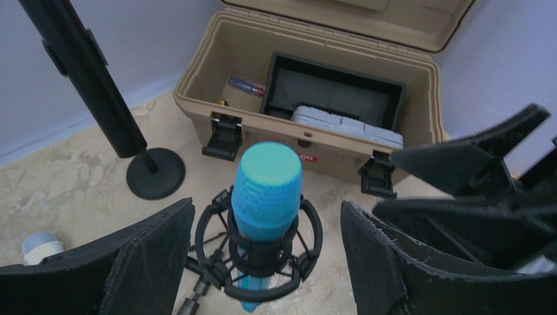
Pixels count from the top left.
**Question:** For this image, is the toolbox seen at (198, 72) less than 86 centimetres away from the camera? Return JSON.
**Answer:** {"estimate": true}

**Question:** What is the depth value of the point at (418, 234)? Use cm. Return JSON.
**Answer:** {"estimate_cm": 19.3}

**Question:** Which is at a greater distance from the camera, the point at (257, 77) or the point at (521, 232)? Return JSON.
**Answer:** {"estimate": "point at (257, 77)"}

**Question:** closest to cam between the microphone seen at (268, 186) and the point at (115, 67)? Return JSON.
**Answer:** {"estimate": "microphone seen at (268, 186)"}

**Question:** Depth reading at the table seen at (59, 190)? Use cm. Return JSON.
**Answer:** {"estimate_cm": 52.5}

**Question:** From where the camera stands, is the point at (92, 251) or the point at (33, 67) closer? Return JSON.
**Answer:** {"estimate": "point at (92, 251)"}

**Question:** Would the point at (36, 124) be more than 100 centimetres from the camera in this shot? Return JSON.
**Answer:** {"estimate": false}

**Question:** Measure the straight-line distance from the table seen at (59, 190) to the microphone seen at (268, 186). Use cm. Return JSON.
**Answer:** {"estimate_cm": 55.5}

